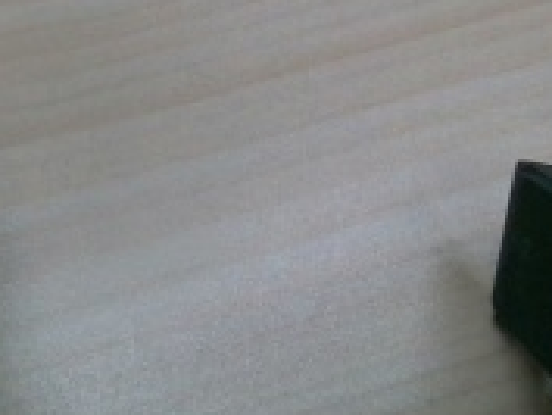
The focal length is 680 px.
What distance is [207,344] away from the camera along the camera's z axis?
10.0cm

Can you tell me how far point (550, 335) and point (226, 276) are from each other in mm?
43

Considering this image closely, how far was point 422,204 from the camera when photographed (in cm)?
11.5

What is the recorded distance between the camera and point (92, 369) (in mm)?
95

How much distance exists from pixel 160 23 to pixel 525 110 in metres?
0.07

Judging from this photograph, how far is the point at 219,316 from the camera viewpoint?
10.2cm

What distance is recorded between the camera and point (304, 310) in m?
0.10

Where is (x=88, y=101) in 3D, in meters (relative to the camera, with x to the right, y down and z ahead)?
(-0.032, -0.018, 0.113)

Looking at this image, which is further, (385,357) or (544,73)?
(544,73)

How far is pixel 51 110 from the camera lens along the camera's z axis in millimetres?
111

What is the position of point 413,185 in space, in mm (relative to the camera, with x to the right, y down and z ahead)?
(22, -4, 116)

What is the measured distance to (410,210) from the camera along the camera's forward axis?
0.374 ft

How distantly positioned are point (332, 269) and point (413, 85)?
0.127 ft

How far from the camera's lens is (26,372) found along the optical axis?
0.306ft

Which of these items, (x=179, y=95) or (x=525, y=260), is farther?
(x=179, y=95)

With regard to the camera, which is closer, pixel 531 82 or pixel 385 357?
pixel 385 357

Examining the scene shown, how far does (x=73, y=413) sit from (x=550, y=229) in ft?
0.22

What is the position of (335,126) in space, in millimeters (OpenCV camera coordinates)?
(10, -14, 119)

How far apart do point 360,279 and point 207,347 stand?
0.084ft

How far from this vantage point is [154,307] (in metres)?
0.10

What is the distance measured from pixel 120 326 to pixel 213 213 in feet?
0.08
